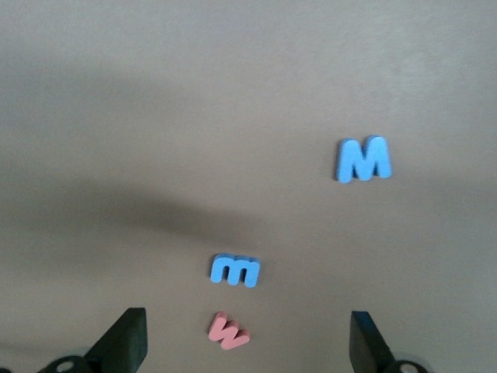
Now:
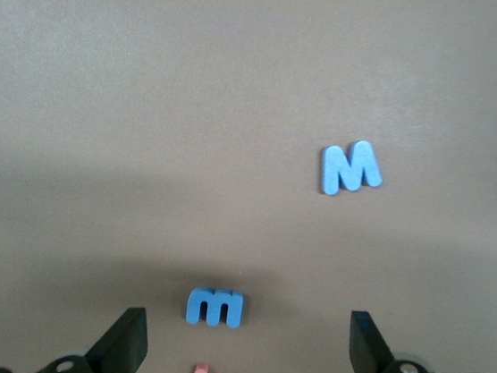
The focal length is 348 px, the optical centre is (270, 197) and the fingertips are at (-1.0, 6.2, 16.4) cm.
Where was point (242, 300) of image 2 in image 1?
[259, 266]
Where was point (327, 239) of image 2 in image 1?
[338, 220]
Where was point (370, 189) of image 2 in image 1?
[381, 179]
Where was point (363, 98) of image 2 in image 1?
[381, 96]
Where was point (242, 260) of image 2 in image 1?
[261, 233]
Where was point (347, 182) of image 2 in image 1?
[360, 173]
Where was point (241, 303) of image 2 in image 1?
[258, 269]
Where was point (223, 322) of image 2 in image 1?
[242, 282]
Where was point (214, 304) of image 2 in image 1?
[235, 268]
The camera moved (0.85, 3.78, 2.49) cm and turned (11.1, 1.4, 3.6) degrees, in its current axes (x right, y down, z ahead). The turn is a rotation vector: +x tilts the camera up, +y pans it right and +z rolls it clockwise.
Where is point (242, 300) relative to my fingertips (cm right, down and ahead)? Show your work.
Match in image 1: (259, 266)
Lens distortion: small
With the camera's turn undone = (259, 266) rotated by (-11.1, -1.4, -3.6) degrees = (256, 341)
Disparity in y = 341 - 300 = 41 px
Pixels from centre = 341 - 197 = 144 px
Depth = (focal length * move down - pixels from centre * move ahead) / disparity = (348 * 3.78 - 144 * 2.49) / 41 = (1315.44 - 358.56) / 41 = 956.88 / 41 = 23.3 cm
Right of the camera = (x - centre x) * depth / focal length = (242 - 270) * 23.3 / 348 = -1.9 cm
Down from the camera = (y - centre y) * depth / focal length = (300 - 197) * 23.3 / 348 = 6.9 cm
From the fingertips = (right, down, depth) - fingertips = (-1.9, 6.9, 23.3) - (-1.0, 6.2, 16.4) = (-0.9, 0.7, 6.9) cm
Between the fingers? no
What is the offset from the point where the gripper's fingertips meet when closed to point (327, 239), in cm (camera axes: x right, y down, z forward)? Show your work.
Match in image 1: (338, 220)
Lens distortion: small
With the camera's turn undone = (338, 220) rotated by (-11.1, -1.4, -3.6) degrees = (335, 285)
Disparity in y = 285 - 239 = 46 px
Pixels from centre = 285 - 197 = 88 px
Depth = (focal length * move down - pixels from centre * move ahead) / disparity = (348 * 3.78 - 88 * 2.49) / 46 = (1315.44 - 219.12) / 46 = 1096.32 / 46 = 23.8 cm
Right of the camera = (x - centre x) * depth / focal length = (327 - 270) * 23.8 / 348 = 3.9 cm
Down from the camera = (y - centre y) * depth / focal length = (239 - 197) * 23.8 / 348 = 2.9 cm
From the fingertips = (right, down, depth) - fingertips = (3.9, 2.9, 23.8) - (-1.0, 6.2, 16.4) = (4.9, -3.3, 7.4) cm
Between the fingers? no
